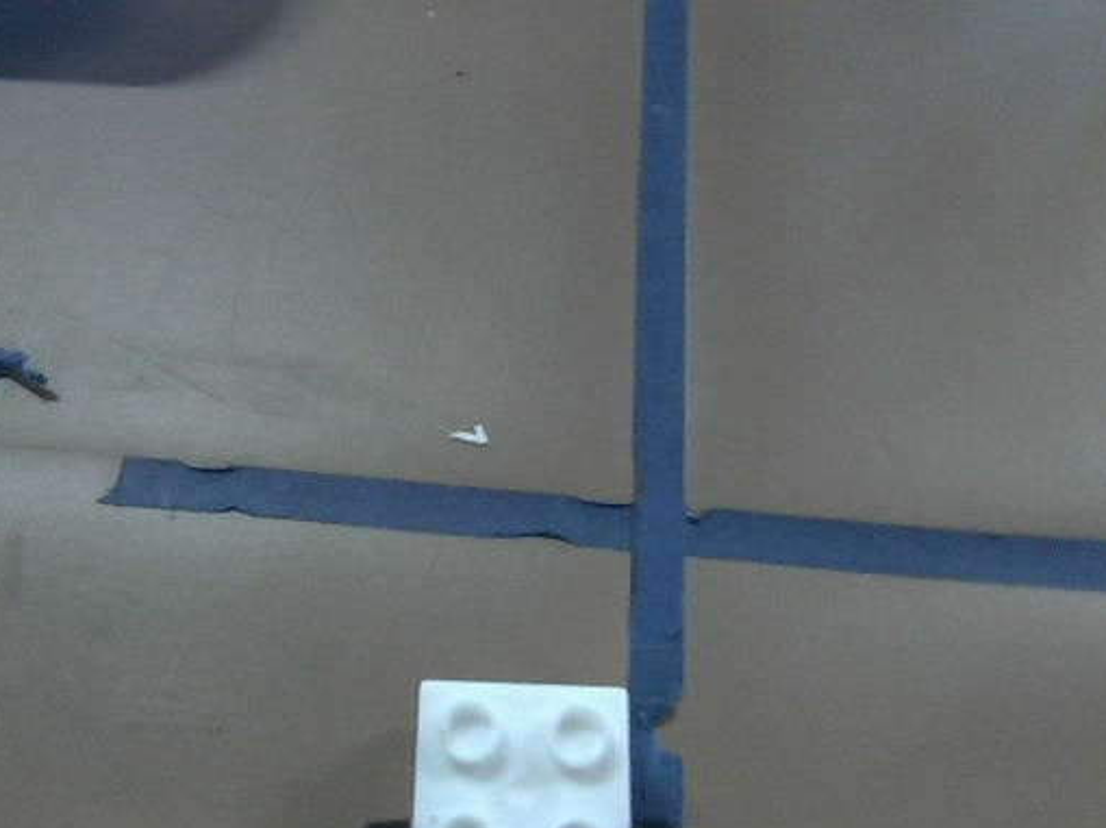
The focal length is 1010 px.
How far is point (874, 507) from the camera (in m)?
0.19
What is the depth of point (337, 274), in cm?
21.0
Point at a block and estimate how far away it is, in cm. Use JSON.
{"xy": [522, 816], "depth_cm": 14.5}
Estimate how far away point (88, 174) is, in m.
0.22
